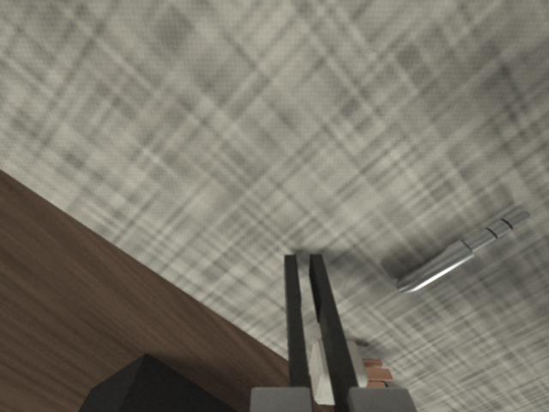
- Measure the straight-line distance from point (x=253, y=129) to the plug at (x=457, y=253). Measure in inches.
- About 4.6 in
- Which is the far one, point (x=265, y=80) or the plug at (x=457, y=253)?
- The plug at (x=457, y=253)
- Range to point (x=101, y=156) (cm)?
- About 11.3 cm
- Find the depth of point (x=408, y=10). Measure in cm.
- About 9.3 cm
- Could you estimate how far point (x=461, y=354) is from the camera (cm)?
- About 17.3 cm
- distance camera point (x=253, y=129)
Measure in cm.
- About 10.9 cm
